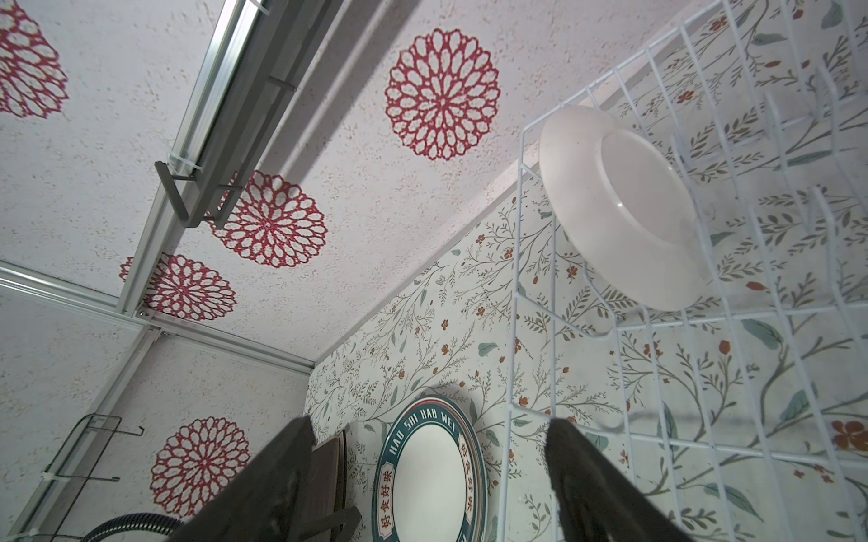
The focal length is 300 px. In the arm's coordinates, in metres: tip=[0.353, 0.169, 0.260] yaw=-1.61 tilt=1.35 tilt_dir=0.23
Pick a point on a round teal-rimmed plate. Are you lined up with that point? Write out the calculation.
Round teal-rimmed plate: at (429, 480)
Going straight down, the gripper lands at: (695, 505)
Offset right in the image: about -0.272 m
Offset up in the image: about 0.049 m
Image right, in the arm's axes = (cos(yaw), sin(yaw)) = (cos(-1.61), sin(-1.61)) = (-0.039, -0.999)
Image up, in the arm's axes = (-sin(yaw), cos(yaw)) = (0.999, -0.039)
Move = offset right * image right + offset up * image up = -0.272 * (-0.039, -0.999) + 0.049 * (0.999, -0.039) = (0.060, 0.270) m
Target = tip + move = (0.353, 0.169) + (0.060, 0.270) = (0.413, 0.439) m
Length of the move = sqrt(0.060^2 + 0.270^2) = 0.277 m
Lined up (within 0.02 m)? 0.277 >= 0.02, so no
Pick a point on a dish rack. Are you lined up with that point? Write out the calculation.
Dish rack: at (788, 98)
Going straight down, the gripper lands at: (695, 505)
Offset right in the image: about 0.210 m
Offset up in the image: about 0.252 m
Image right, in the arm's axes = (cos(yaw), sin(yaw)) = (cos(-1.61), sin(-1.61)) = (-0.039, -0.999)
Image up, in the arm's axes = (-sin(yaw), cos(yaw)) = (0.999, -0.039)
Move = offset right * image right + offset up * image up = 0.210 * (-0.039, -0.999) + 0.252 * (0.999, -0.039) = (0.244, -0.220) m
Target = tip + move = (0.353, 0.169) + (0.244, -0.220) = (0.597, -0.051) m
Length of the move = sqrt(0.244^2 + (-0.220)^2) = 0.329 m
Lined up (within 0.02 m)? 0.329 >= 0.02, so no
